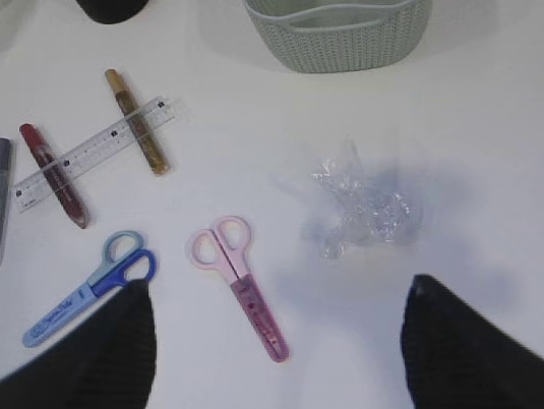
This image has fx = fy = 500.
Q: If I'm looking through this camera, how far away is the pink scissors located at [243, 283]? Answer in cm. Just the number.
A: 39.2
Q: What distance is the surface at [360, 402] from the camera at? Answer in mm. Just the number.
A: 351
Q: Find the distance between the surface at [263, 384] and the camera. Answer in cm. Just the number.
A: 36.9
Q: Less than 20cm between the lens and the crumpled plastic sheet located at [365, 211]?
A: no
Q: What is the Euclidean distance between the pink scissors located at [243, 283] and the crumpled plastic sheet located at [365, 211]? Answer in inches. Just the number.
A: 4.4
